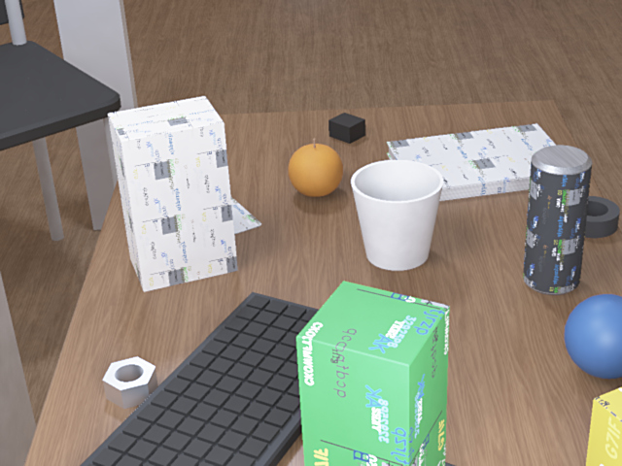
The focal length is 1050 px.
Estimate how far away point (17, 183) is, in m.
2.604
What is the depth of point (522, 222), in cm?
110.3
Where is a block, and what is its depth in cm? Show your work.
Location: (347, 127)
Opposite edges: (328, 128), (364, 128)
Apparent size = 364 - 328 = 36 px
Actual size ~ 4.4 cm
Distance from the camera = focal length * actual size / apparent size = 1050 * 4.4 / 36 = 128.3 cm
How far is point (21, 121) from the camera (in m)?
1.789
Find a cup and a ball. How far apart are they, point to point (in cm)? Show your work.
Cup: pixel (397, 221), depth ~ 99.6 cm
Ball: pixel (597, 336), depth ~ 84.0 cm
Offset across the image ~ 17.4 cm
Depth offset = 99.6 - 84.0 = 15.6 cm
Straight-line distance = sqrt(offset across the image**2 + depth offset**2) = sqrt(17.4**2 + 15.6**2) = 23.4 cm
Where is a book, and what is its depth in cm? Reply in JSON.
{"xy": [476, 158], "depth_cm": 120.1}
